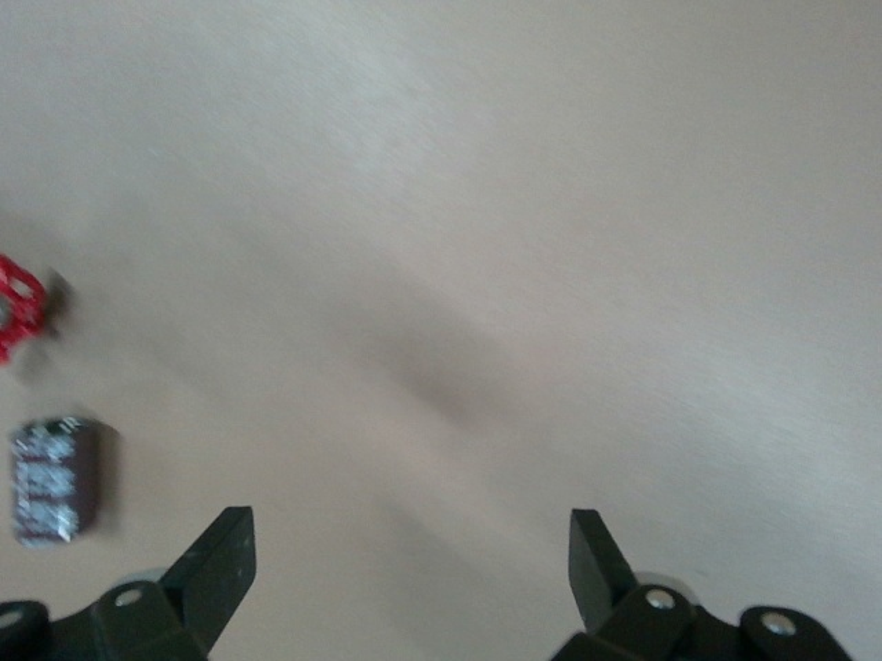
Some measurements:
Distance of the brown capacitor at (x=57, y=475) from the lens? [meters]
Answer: About 0.215 m from the camera.
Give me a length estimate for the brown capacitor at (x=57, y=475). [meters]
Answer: It's 0.052 m long.
